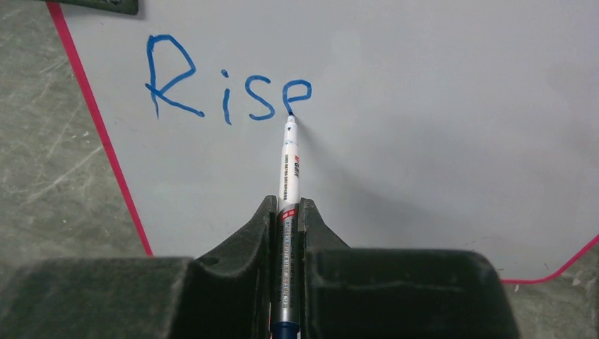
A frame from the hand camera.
Of the spot at pixel (x=542, y=264) and the spot at pixel (x=499, y=16), the shallower in depth is the spot at pixel (x=499, y=16).
Of the marker located at (x=289, y=170) and the spot at pixel (x=254, y=224), the one sitting further away is the marker located at (x=289, y=170).
Of the spot at pixel (x=323, y=103) and the spot at pixel (x=34, y=224), the lower depth value goes to the spot at pixel (x=323, y=103).
Looking at the spot at pixel (x=215, y=70) and the spot at pixel (x=46, y=82), the camera sits closer to the spot at pixel (x=215, y=70).
Between the spot at pixel (x=542, y=264) and the marker located at (x=289, y=170), the distance is 31.3 cm.
The real-world distance between the spot at pixel (x=34, y=224) and the spot at pixel (x=499, y=16) is approximately 45.1 cm.
